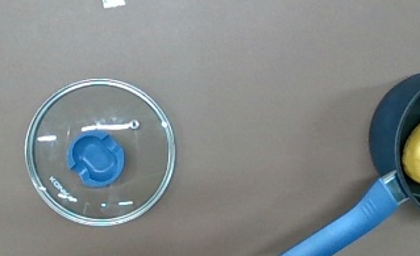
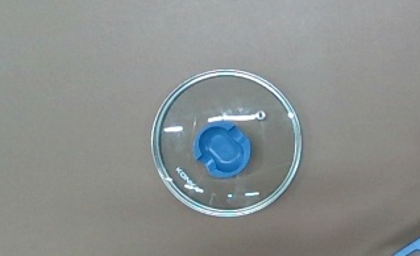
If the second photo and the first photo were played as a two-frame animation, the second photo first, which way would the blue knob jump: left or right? Left.
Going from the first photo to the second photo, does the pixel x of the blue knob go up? Yes.
